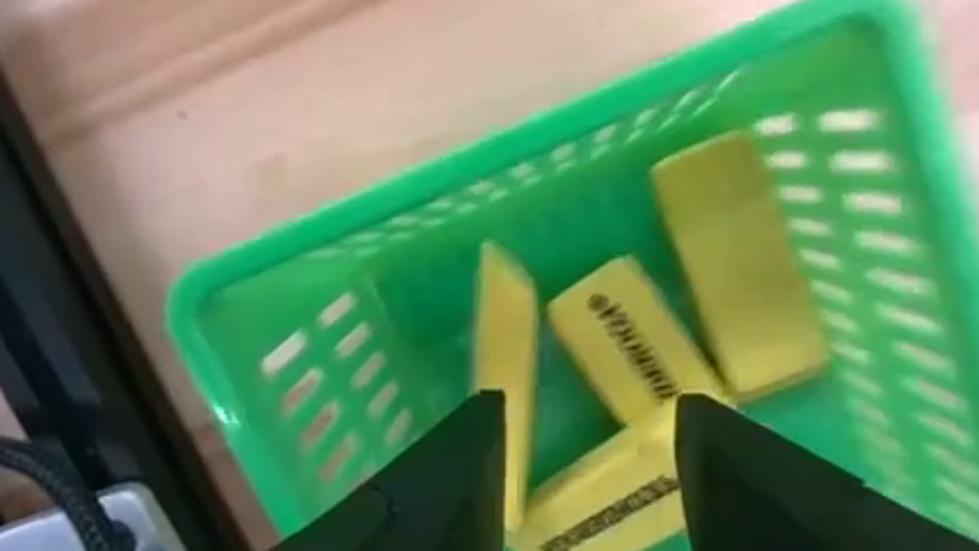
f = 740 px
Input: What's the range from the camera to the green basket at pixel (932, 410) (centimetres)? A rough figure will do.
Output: 14 cm.
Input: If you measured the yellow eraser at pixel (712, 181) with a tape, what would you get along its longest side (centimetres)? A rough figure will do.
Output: 6 cm.
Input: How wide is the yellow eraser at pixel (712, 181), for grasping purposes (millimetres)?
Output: 22 mm.
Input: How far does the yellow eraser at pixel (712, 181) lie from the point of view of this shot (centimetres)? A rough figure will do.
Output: 15 cm.
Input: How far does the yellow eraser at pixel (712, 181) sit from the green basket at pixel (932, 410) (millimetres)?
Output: 61 mm.
